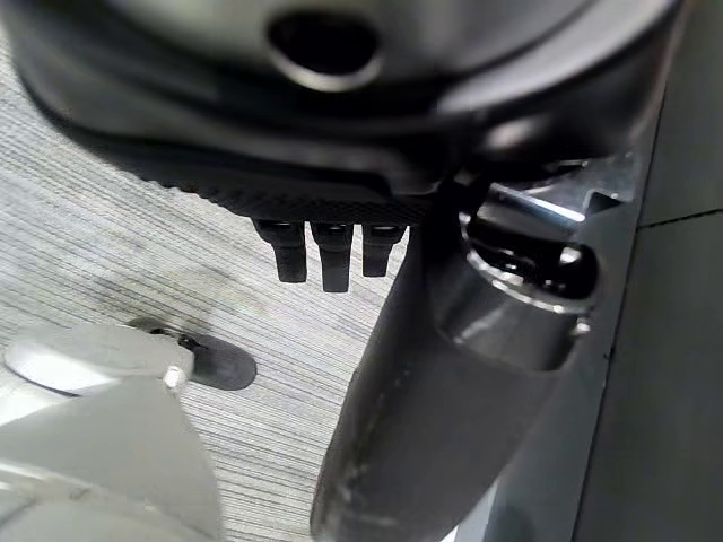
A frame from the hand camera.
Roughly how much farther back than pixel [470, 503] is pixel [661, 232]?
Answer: 26.1 in.
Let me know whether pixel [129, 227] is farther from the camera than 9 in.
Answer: Yes.
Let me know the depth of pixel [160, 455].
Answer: 5.5 in.
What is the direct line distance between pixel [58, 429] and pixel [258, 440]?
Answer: 20.5 in.
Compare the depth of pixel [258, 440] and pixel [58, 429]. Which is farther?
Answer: Pixel [258, 440].
